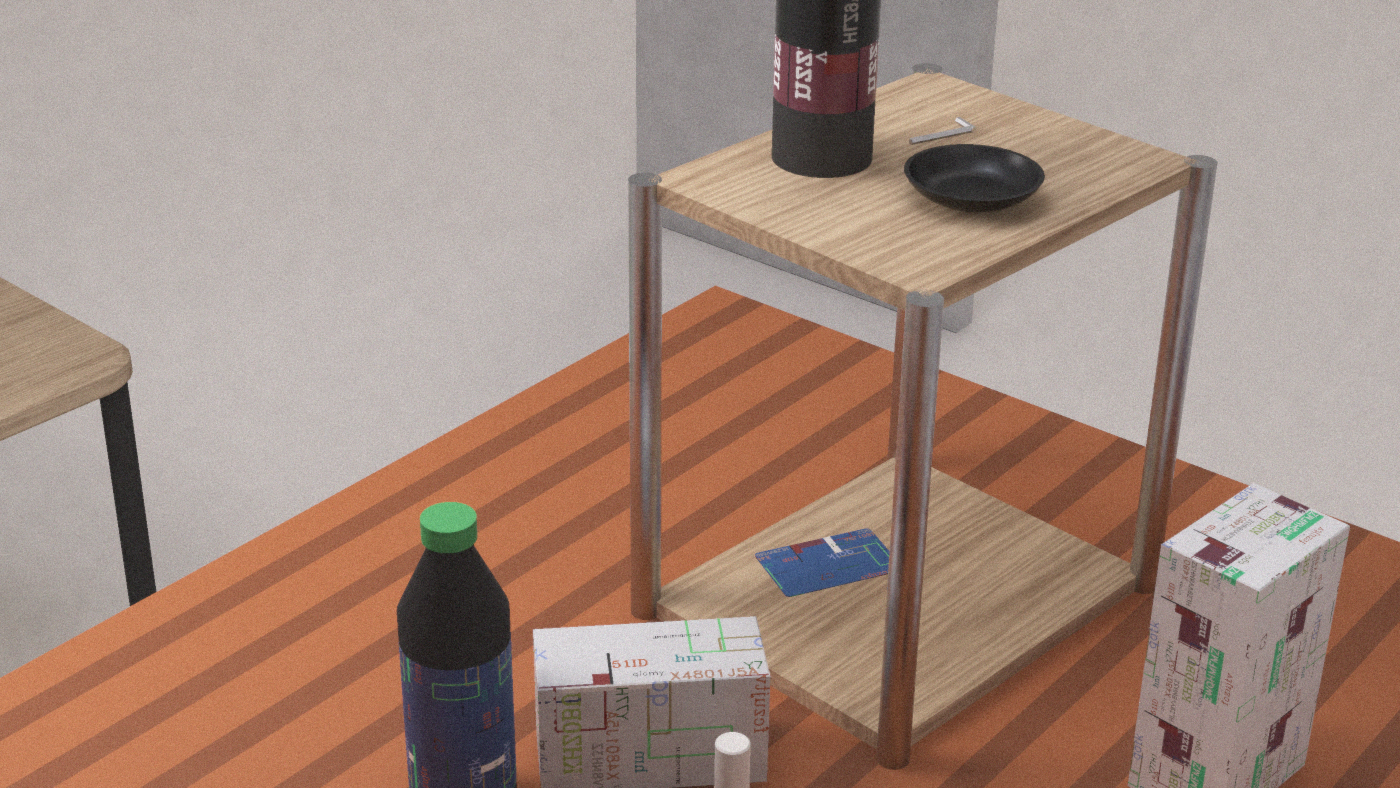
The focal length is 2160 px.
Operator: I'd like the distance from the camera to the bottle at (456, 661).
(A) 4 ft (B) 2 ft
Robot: A
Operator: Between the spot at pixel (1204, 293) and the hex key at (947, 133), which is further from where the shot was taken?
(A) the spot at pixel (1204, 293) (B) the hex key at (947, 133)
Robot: A
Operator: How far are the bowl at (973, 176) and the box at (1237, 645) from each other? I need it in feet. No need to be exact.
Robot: 1 ft
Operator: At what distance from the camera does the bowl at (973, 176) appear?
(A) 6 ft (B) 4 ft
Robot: B
